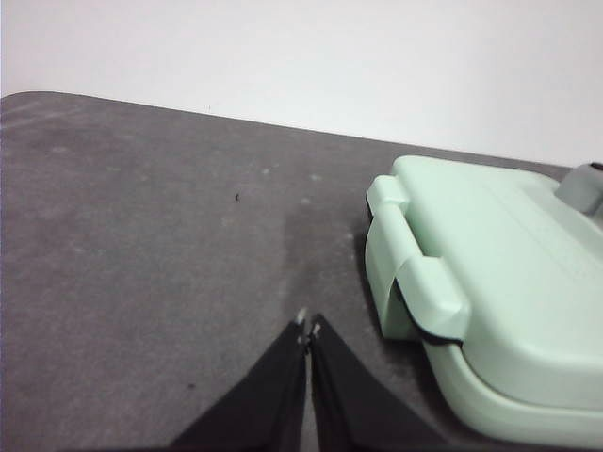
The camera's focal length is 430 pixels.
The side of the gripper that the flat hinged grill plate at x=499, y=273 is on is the right.
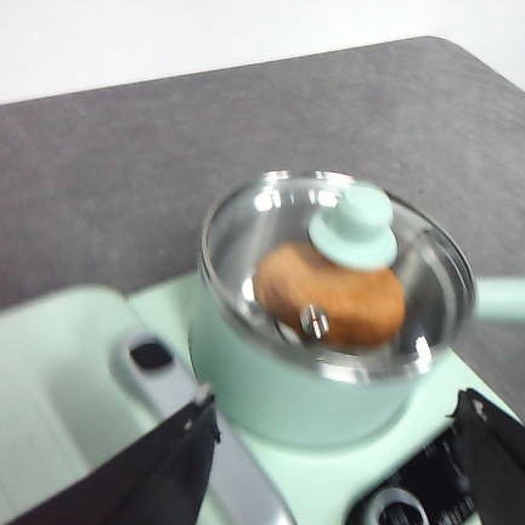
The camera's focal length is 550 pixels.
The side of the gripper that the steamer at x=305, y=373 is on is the left.
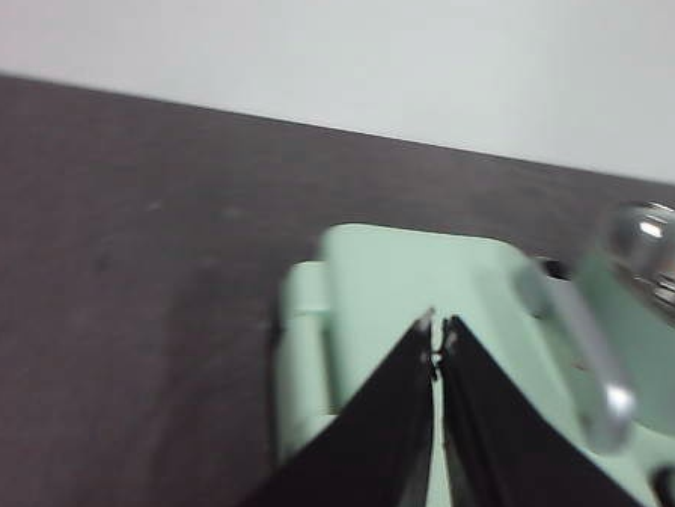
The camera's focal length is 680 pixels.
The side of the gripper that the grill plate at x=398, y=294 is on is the left.
